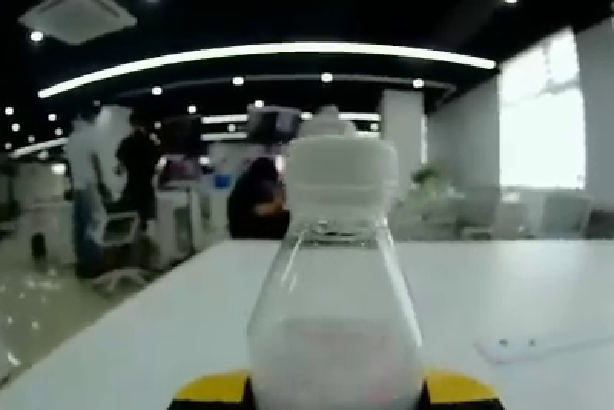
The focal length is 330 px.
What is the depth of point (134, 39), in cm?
271.6
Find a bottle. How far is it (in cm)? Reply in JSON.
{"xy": [335, 335], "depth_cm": 7.8}
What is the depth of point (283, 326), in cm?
8.0
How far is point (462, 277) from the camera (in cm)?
52.7
